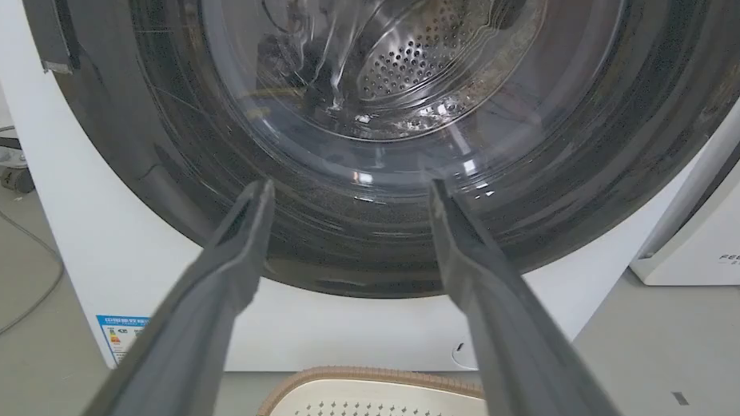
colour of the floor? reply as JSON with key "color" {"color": "grey"}
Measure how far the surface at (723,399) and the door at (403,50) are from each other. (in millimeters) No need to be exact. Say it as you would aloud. seven hundred forty millimetres
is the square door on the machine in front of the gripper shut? The door is round, not square.
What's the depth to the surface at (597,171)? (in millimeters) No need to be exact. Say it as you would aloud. three hundred twenty-nine millimetres
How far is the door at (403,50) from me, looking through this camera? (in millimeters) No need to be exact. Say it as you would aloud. three hundred twenty-five millimetres
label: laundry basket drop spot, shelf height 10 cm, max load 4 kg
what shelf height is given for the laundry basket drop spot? The shelf height given is 10 cm.
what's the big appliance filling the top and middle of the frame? Front-load washing machine
